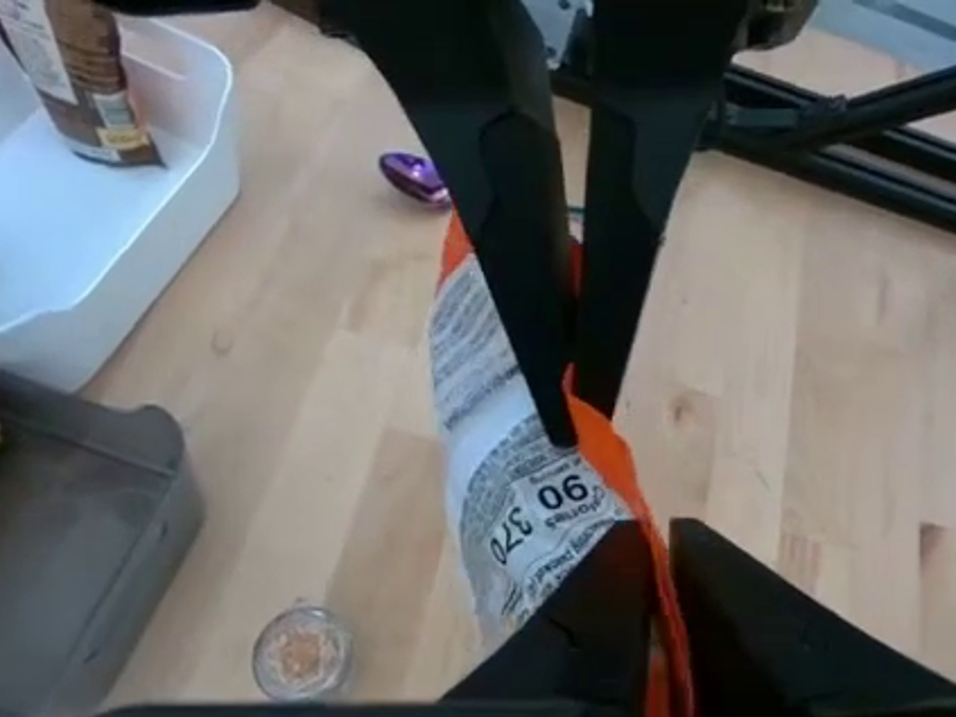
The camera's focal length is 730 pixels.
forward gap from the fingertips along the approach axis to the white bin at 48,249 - 30.4cm
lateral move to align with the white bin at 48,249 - left 30.4cm
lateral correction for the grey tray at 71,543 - left
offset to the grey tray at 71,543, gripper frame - left 25.2cm / down 11.8cm / forward 20.2cm
